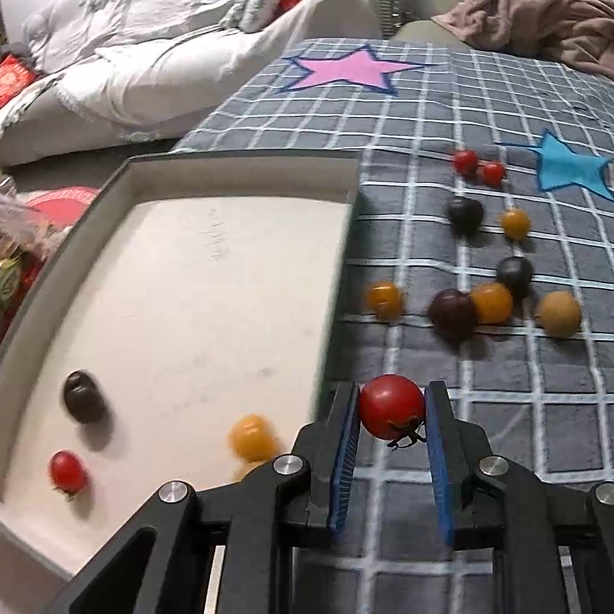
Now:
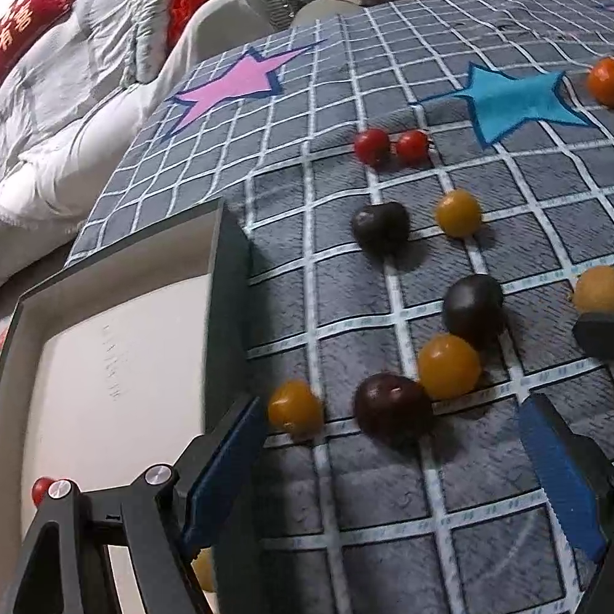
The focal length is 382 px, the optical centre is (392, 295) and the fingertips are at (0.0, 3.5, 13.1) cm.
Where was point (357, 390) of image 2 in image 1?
[434, 297]
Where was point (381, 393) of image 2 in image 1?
[454, 298]
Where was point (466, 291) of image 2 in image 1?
[514, 264]
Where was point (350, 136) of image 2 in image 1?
[449, 149]
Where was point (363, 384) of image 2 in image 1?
[440, 293]
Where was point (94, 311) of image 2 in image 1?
[198, 195]
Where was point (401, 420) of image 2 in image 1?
[458, 324]
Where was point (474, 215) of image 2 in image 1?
[525, 228]
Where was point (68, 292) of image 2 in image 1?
[184, 171]
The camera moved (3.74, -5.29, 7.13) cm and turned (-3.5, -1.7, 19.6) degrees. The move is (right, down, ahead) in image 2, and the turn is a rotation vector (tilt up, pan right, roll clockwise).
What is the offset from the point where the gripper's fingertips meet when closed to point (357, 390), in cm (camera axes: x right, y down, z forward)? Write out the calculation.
In image 1: (434, 297)
Lens distortion: small
Corrected for the turn = (434, 297) rotated by (3.5, 1.7, -19.6) degrees = (440, 258)
Shift in y = 258 - 390 = -132 px
Pixels from centre = 258 - 295 = -37 px
Depth = (focal length * move down - pixels from centre * move ahead) / shift = (382 * (-5.29) - (-37) * 7.13) / (-132) = (-2020.78 - (-263.81)) / (-132) = -1756.97 / (-132) = 13.3 cm
Right of the camera = (x - centre x) * depth / focal length = (357 - 392) * 13.3 / 382 = -1.2 cm
Down from the camera = (y - centre y) * depth / focal length = (390 - 295) * 13.3 / 382 = 3.3 cm
From the fingertips = (right, down, depth) - fingertips = (-1.2, 3.3, 13.3) - (0.0, 3.5, 13.1) = (-1.2, -0.2, 0.2) cm
Between the fingers? yes
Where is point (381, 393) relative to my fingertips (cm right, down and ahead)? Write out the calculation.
In image 1: (454, 298)
Lens distortion: small
Corrected for the turn = (454, 298) rotated by (3.5, 1.7, -19.6) degrees = (459, 252)
Shift in y = 252 - 393 = -141 px
Pixels from centre = 252 - 295 = -43 px
Depth = (focal length * move down - pixels from centre * move ahead) / shift = (382 * (-5.29) - (-43) * 7.13) / (-141) = (-2020.78 - (-306.59)) / (-141) = -1714.19 / (-141) = 12.2 cm
Right of the camera = (x - centre x) * depth / focal length = (381 - 392) * 12.2 / 382 = -0.4 cm
Down from the camera = (y - centre y) * depth / focal length = (393 - 295) * 12.2 / 382 = 3.1 cm
From the fingertips = (right, down, depth) - fingertips = (-0.4, 3.1, 12.2) - (0.0, 3.5, 13.1) = (-0.4, -0.4, -0.9) cm
Between the fingers? yes
